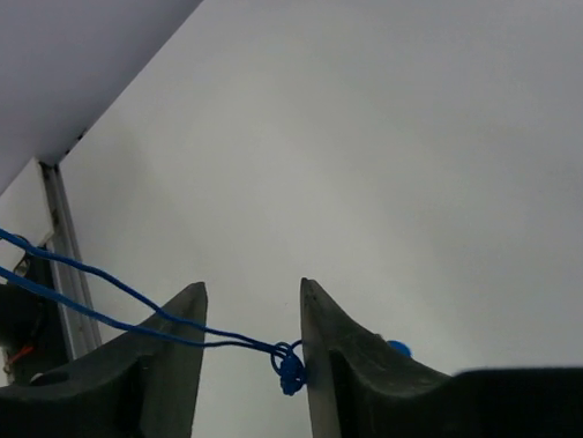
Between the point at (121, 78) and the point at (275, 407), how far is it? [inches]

From the point at (275, 407) to the point at (121, 78) it is 21.5 in.

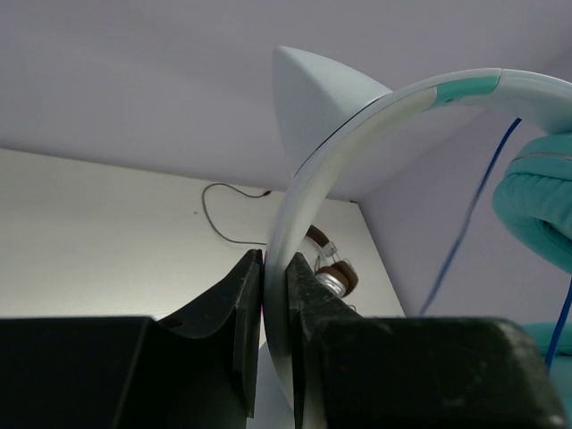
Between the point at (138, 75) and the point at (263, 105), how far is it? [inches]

From the point at (263, 105) to the point at (138, 75) it is 7.9 in.

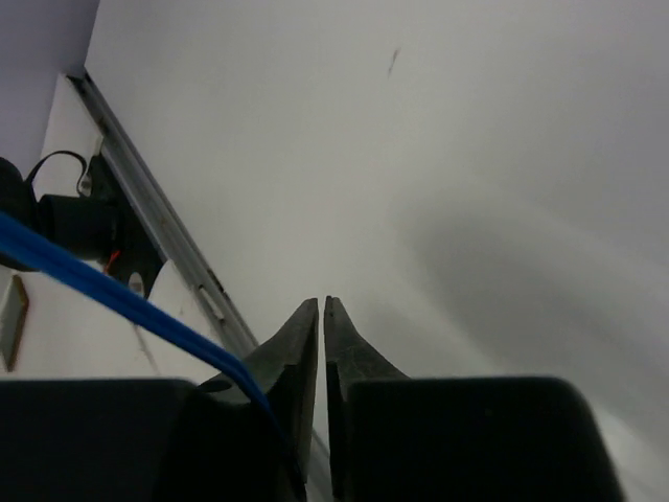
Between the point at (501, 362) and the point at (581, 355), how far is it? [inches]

From the point at (581, 355) to the point at (501, 362) it is 1.2 in.

